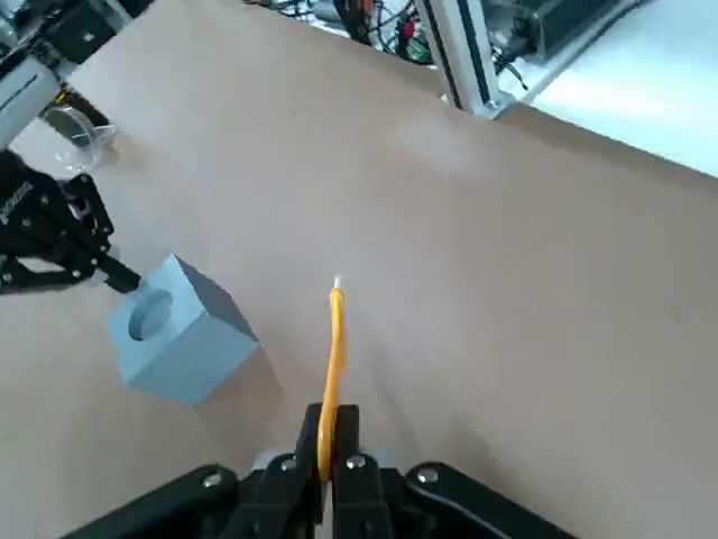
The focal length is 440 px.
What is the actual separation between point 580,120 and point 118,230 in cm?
61.8

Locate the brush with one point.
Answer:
(332, 358)

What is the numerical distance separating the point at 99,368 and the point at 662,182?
59.0cm

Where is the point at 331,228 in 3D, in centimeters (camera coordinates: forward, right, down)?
(45.5, -3.0, -4.5)

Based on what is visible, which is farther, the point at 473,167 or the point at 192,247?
the point at 192,247

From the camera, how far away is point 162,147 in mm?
717

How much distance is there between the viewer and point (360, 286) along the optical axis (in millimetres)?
401

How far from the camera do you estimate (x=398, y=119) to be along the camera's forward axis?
49.9cm

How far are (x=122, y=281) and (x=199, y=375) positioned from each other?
0.110 m

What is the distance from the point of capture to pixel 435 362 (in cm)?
33.4

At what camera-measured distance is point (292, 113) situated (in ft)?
1.973

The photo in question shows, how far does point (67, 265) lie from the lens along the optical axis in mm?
353

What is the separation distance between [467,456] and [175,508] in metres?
0.241

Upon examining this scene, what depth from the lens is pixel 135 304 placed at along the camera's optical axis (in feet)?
1.277

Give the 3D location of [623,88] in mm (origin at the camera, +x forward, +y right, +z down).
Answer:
(395, 241, -168)

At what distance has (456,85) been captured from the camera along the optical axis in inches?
16.96

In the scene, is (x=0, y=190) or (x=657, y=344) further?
(x=0, y=190)

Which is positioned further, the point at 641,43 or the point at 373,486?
the point at 641,43
